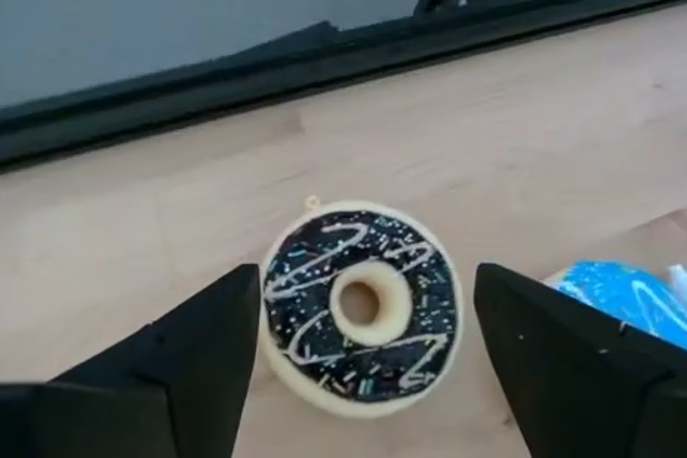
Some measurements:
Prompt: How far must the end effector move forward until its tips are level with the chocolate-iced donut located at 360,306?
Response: 64 mm

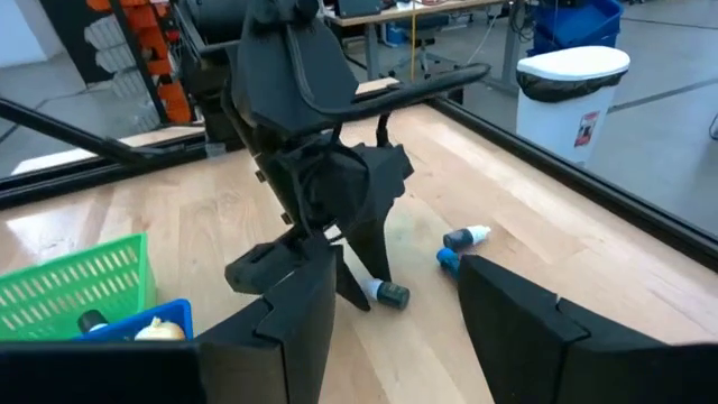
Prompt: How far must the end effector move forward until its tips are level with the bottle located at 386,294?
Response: 166 mm

